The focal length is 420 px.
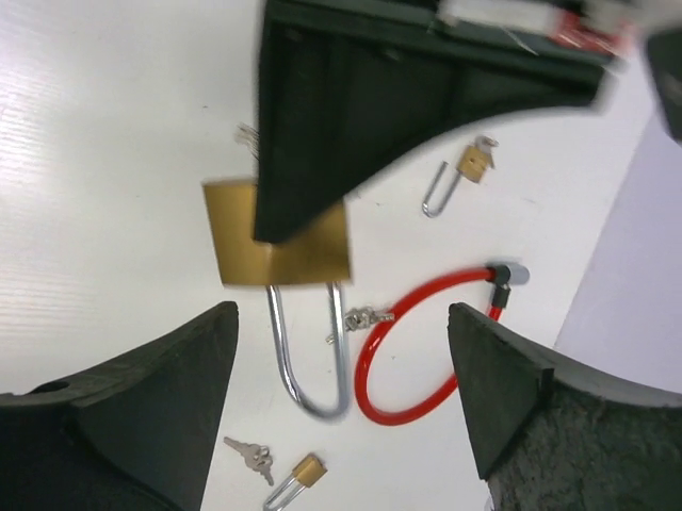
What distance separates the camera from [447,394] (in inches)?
19.94

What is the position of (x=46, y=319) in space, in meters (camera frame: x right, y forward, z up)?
(-0.192, 0.265, -0.038)

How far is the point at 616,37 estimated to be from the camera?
0.351 ft

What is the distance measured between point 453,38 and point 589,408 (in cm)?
9.3

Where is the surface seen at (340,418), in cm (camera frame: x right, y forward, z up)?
(-0.5, 43.7, -16.7)

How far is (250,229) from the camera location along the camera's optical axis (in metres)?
0.16

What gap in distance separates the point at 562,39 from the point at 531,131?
37.5cm

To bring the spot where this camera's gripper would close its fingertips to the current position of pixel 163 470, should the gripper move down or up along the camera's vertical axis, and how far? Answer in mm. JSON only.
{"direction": "down", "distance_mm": 27}

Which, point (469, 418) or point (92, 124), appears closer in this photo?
point (469, 418)

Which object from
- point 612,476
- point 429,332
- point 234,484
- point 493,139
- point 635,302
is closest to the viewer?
point 612,476

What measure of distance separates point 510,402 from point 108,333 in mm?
281

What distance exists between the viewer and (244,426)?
1.232 feet

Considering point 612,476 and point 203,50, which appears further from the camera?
point 203,50

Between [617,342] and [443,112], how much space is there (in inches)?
22.78

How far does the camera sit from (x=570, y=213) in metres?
0.54

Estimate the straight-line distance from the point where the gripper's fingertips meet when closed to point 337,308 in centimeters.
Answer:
23.8

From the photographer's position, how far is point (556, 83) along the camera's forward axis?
0.367 feet

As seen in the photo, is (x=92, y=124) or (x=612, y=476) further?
(x=92, y=124)

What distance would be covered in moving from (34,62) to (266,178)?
0.585ft

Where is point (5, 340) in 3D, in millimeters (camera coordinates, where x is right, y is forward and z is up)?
(-212, 257, -50)

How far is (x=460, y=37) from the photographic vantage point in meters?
0.11

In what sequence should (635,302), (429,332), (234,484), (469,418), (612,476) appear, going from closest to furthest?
(612,476) → (469,418) → (234,484) → (429,332) → (635,302)

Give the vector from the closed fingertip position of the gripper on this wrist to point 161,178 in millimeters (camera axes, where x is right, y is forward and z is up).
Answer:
(-120, 125, 73)

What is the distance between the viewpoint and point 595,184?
0.55 m

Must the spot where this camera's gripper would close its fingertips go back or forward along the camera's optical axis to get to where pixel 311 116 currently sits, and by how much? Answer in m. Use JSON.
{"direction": "back", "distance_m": 0.018}

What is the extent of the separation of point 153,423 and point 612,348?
63.4 cm

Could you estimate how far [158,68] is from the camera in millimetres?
253
